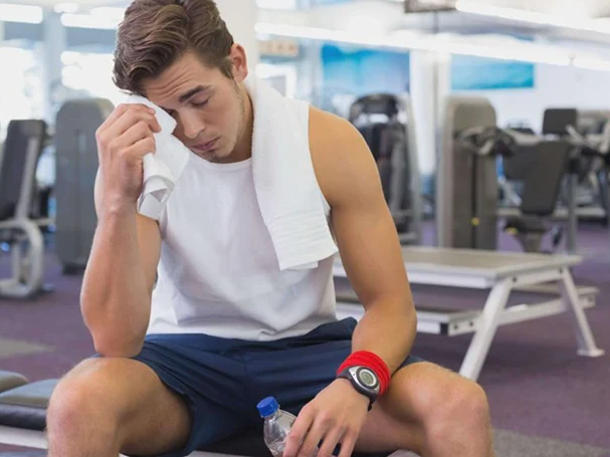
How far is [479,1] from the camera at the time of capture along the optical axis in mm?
12316

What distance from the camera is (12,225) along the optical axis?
5.90 m

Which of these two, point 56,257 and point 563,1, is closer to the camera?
point 56,257

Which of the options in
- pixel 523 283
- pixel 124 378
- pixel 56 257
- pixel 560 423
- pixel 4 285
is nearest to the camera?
pixel 124 378

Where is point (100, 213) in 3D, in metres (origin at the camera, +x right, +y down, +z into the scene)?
(-0.32, -0.02, 1.56)

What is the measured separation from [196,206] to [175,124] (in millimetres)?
167

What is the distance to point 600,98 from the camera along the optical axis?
62.3 feet

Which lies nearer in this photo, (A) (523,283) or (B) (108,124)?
(B) (108,124)

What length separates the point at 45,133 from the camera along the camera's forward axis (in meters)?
6.07

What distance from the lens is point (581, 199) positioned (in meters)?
10.8

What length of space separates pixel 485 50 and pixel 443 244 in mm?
10708

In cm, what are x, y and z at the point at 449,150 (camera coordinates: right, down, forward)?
(94, -51, 662)

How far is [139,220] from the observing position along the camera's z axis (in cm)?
165

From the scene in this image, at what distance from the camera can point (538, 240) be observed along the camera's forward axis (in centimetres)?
630

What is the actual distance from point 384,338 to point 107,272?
440 millimetres

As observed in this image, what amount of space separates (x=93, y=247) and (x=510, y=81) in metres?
17.8

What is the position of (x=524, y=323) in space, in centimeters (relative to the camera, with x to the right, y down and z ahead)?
(106, 46, 492)

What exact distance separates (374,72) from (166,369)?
1359 cm

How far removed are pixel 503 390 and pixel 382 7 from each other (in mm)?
10801

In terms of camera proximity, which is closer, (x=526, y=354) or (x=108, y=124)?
(x=108, y=124)

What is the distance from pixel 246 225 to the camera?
5.57ft

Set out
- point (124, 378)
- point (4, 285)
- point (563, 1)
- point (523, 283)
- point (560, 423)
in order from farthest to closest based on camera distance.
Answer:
point (563, 1), point (4, 285), point (523, 283), point (560, 423), point (124, 378)

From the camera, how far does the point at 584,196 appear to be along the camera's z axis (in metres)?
10.9
